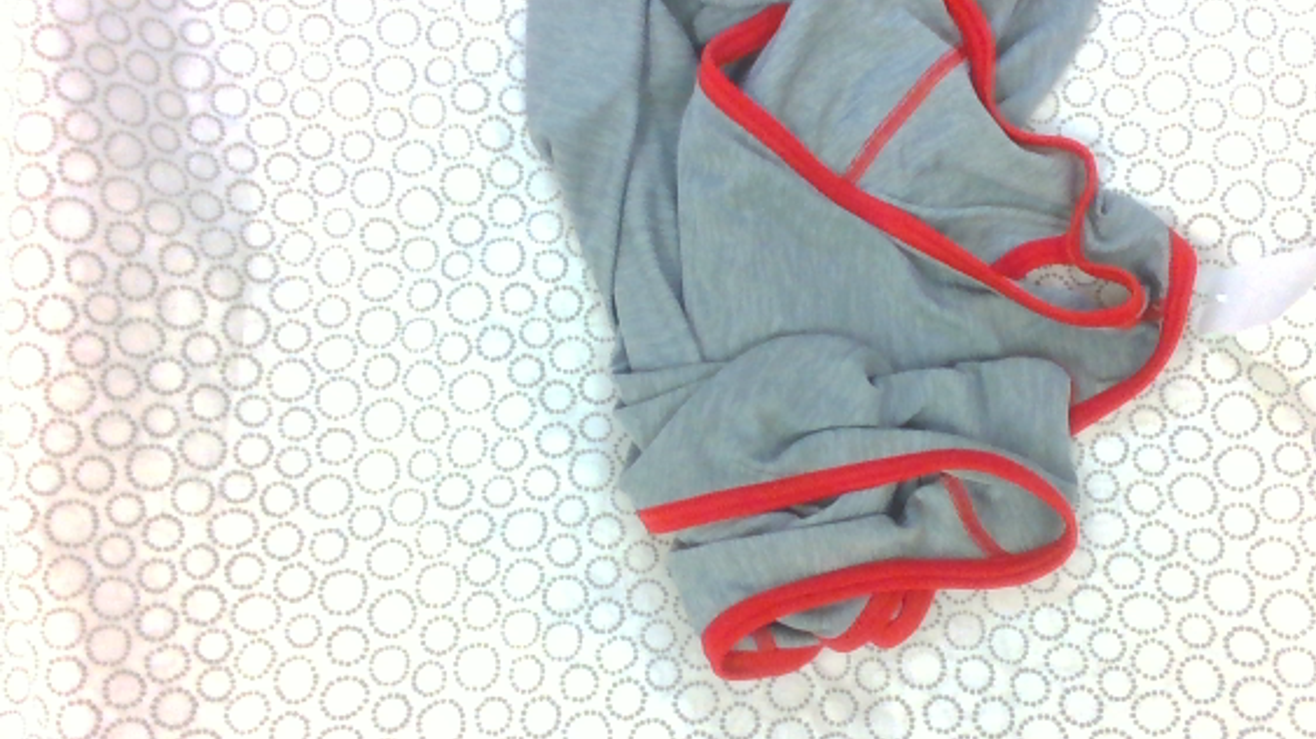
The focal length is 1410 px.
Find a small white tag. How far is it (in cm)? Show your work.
Position in the image: (1265, 286)
Endpoints: (1263, 258), (1278, 319)
Apparent size = √((1278 - 1263)² + (319 - 258)²) = 63 px
True size ≈ 2.2 cm
Distance = focal length × true size / apparent size = 1410 × 2.2 / 63 = 49.2 cm
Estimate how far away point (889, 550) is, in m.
0.442
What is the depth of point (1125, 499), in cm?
47.9
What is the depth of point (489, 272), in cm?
49.9
